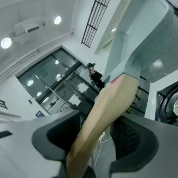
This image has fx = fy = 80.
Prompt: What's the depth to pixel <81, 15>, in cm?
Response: 393.4 cm

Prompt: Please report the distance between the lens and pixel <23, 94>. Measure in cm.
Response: 361.4 cm

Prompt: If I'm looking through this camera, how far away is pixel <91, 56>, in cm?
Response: 546.2 cm

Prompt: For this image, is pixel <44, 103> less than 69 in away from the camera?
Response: no

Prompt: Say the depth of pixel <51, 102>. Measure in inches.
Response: 164.0 in

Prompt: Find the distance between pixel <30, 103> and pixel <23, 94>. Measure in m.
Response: 0.646 m

